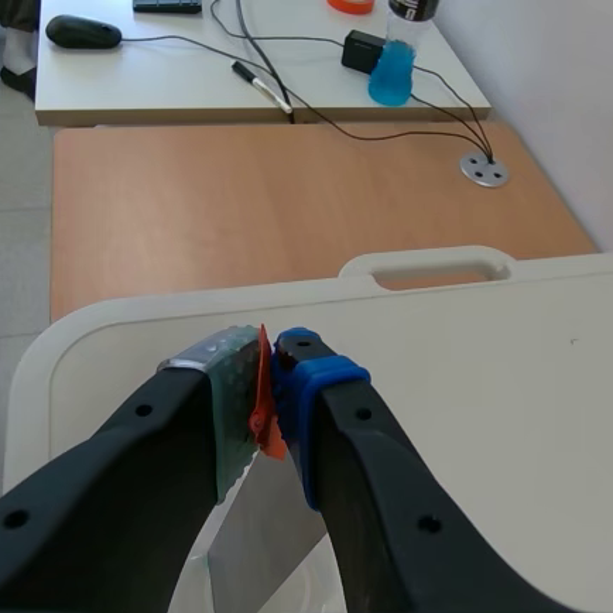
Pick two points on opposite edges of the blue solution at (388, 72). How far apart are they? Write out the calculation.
True size ~ 5.9 cm
Endpoints: (373, 71), (411, 74)
Size in the image = sqrt((411 - 373)**2 + (74 - 71)**2) = 38 px
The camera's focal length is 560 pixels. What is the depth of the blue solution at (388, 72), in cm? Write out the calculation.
Depth = focal length * true size / size in the image = 560 * 5.9 / 38 = 86.9 cm
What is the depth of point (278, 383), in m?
0.120
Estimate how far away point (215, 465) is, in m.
0.106
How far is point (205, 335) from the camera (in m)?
0.319
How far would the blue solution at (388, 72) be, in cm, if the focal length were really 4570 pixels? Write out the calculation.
Depth = focal length * true size / size in the image = 4570 * 5.9 / 38 = 709.6 cm
